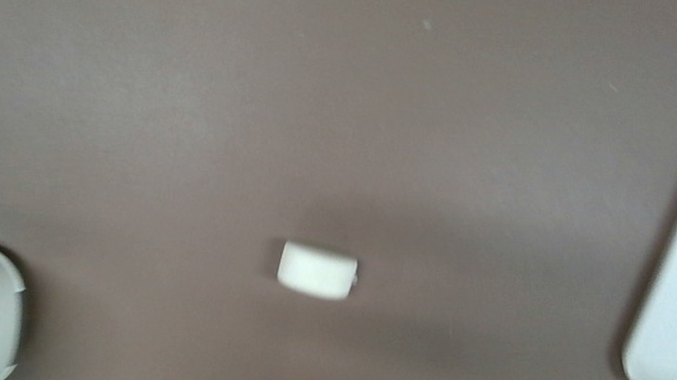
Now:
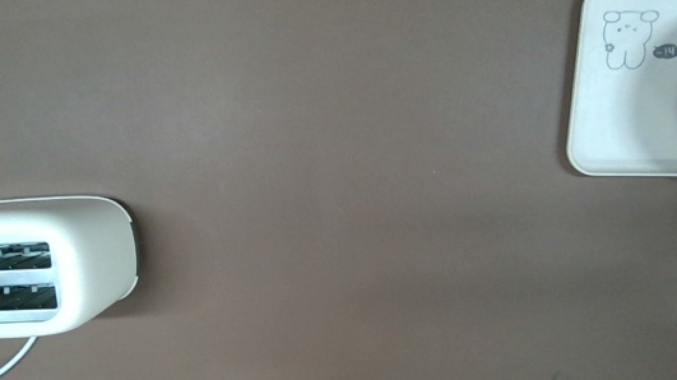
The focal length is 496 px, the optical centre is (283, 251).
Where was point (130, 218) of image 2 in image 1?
[20, 286]
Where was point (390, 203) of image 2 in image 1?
[382, 357]
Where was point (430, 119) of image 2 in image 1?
[465, 266]
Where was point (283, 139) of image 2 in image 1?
[264, 236]
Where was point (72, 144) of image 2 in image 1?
out of view
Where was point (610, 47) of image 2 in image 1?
out of view
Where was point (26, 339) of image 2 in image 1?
out of view
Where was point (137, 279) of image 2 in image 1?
[11, 363]
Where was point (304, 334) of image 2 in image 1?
out of view
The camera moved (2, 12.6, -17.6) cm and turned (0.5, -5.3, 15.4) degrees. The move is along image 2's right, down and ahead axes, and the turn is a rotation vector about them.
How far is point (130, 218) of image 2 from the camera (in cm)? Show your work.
Same point in image 1: (20, 286)
Lens distortion: small
With the camera's turn undone = (20, 286) rotated by (-0.5, 5.3, -15.4) degrees = (94, 349)
Disparity in y = 349 - 218 = 131 px
Pixels from centre = 349 - 251 = 98 px
Depth = (focal length × move down - pixels from centre × move ahead) / disparity = (496 × 12.6 - 98 × (-17.6)) / 131 = (6249.6 - (-1724.8)) / 131 = 7974.4 / 131 = 60.9 cm
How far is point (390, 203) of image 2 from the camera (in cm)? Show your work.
Same point in image 1: (382, 357)
Lens distortion: small
With the camera's turn undone = (382, 357) rotated by (-0.5, 5.3, -15.4) degrees = (457, 327)
Disparity in y = 327 - 203 = 124 px
Pixels from centre = 327 - 251 = 76 px
Depth = (focal length × move down - pixels from centre × move ahead) / disparity = (496 × 12.6 - 76 × (-17.6)) / 124 = (6249.6 - (-1337.6)) / 124 = 7587.2 / 124 = 61.2 cm
